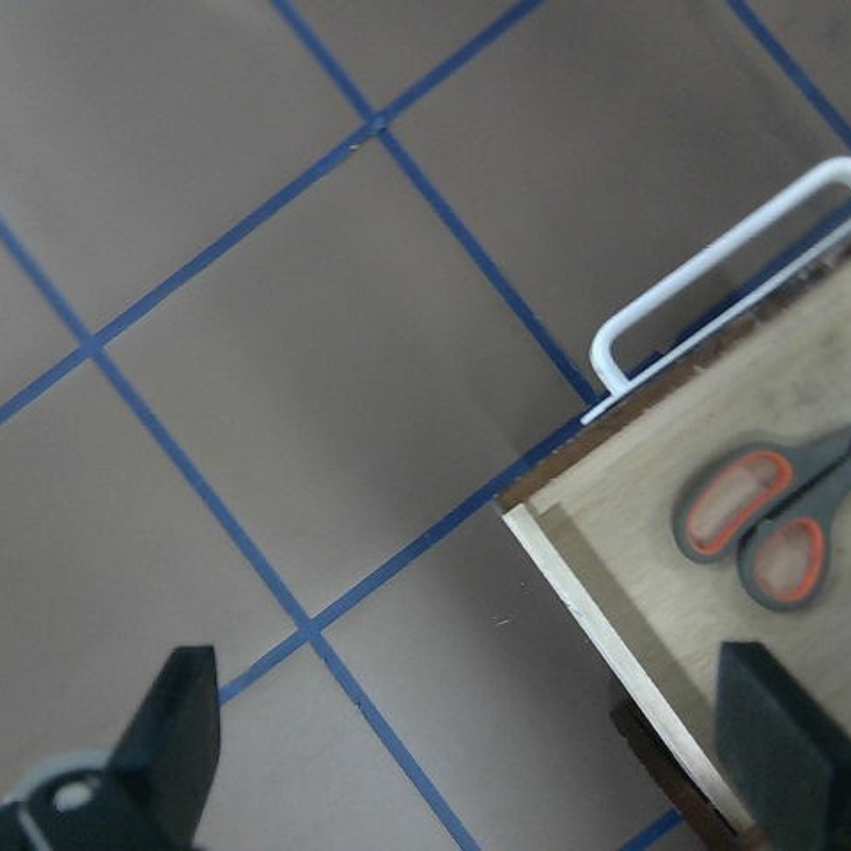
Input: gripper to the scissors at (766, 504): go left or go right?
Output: Right.
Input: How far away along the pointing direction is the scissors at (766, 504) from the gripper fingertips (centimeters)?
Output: 24.9 cm.
